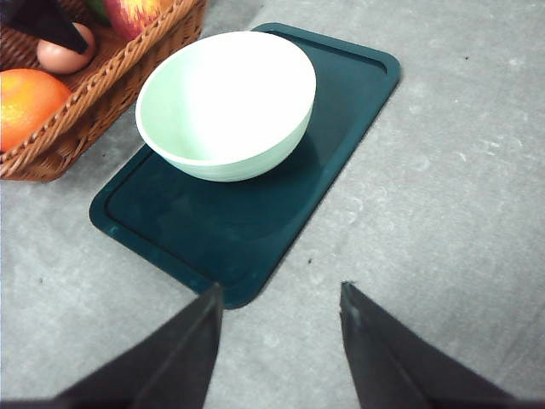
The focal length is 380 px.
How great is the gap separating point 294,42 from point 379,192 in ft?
0.623

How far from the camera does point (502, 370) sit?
0.223m

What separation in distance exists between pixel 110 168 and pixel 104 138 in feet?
0.120

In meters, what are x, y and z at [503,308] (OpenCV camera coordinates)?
(0.139, 0.065, 0.240)

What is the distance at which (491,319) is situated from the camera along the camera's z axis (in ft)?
0.780

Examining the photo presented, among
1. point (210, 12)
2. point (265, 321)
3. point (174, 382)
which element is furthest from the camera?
point (210, 12)

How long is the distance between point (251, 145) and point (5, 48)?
291 millimetres

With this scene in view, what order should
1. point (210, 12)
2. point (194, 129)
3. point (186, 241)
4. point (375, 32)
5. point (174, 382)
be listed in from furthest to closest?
point (210, 12) → point (375, 32) → point (194, 129) → point (186, 241) → point (174, 382)

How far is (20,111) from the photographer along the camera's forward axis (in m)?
0.298

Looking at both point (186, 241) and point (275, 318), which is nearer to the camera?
point (275, 318)

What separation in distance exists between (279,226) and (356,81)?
15.7 cm

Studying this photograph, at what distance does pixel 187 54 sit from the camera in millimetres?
307

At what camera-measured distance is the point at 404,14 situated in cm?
38.9

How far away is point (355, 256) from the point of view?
0.884 feet

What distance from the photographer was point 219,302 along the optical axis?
11.5 cm

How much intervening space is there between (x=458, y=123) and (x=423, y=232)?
0.104 meters

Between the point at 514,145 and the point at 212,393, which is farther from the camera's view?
the point at 514,145

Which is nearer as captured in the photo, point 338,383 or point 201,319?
point 201,319

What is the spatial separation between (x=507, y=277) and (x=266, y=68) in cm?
23.3

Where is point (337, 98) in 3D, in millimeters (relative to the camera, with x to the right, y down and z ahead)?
(51, -93, 341)

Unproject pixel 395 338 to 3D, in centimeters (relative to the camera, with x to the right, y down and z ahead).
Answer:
(2.6, 3.1, 8.8)

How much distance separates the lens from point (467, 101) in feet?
1.061

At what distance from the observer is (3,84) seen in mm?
303
